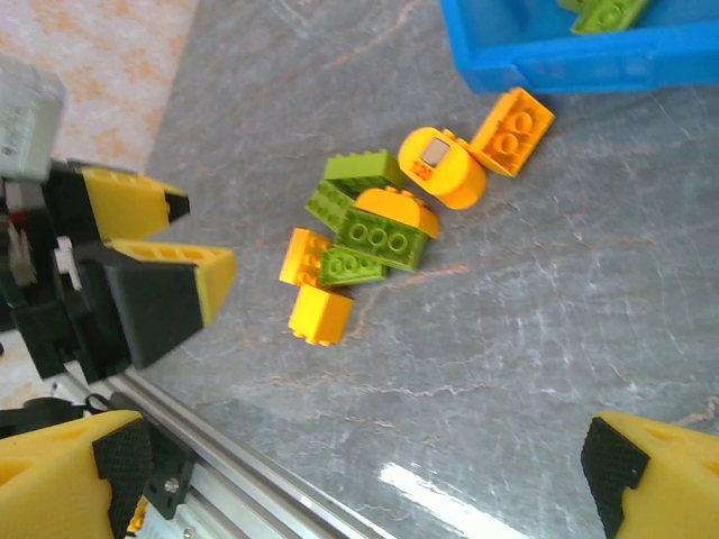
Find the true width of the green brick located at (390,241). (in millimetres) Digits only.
31
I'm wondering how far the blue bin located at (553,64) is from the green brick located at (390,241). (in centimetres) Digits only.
15.2
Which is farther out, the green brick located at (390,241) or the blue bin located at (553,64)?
green brick
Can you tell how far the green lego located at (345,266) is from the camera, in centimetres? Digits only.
36.5
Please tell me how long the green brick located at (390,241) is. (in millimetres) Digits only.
66
